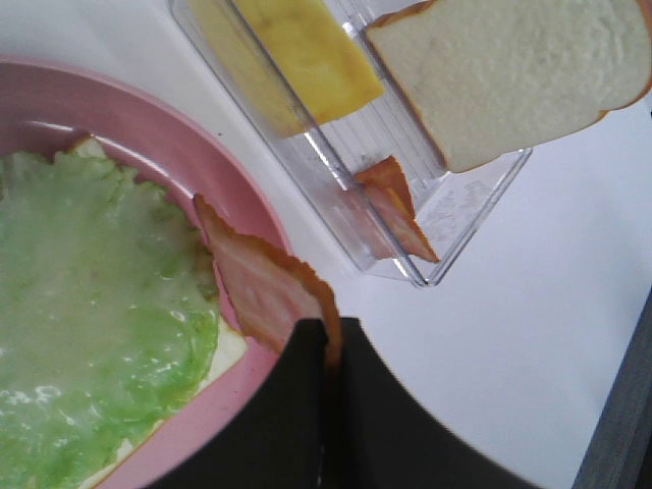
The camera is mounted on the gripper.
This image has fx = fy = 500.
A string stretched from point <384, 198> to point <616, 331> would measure 34.6 centimeters.
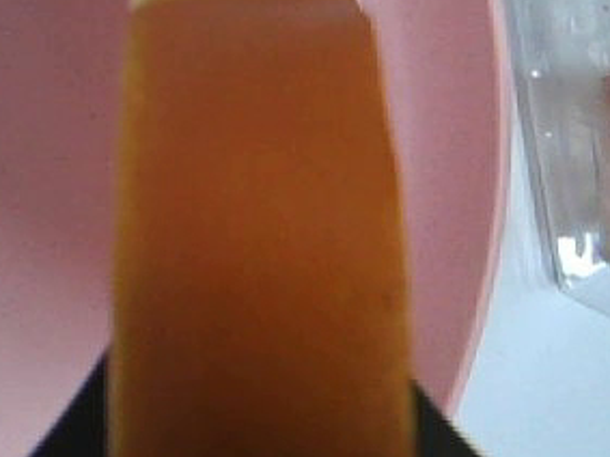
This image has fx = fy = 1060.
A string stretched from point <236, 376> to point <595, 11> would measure 18.4 centimeters.
